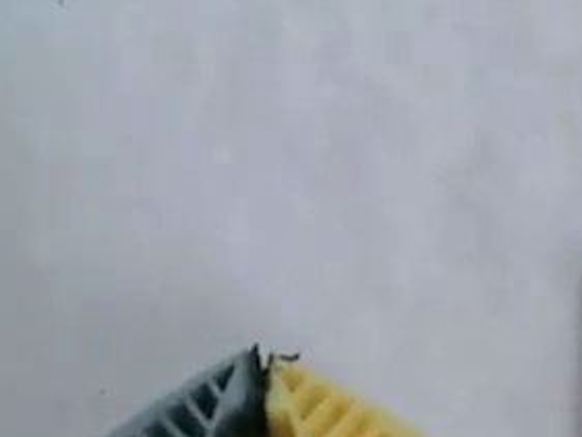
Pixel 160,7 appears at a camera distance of 226 millimetres.
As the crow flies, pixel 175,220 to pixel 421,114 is 58 millimetres.
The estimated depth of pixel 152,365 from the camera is 192 millimetres.
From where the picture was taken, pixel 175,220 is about 203 millimetres away.
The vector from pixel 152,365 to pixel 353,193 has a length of 54 millimetres.
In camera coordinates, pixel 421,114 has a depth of 200 millimetres.
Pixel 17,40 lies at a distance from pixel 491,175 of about 121 millimetres.
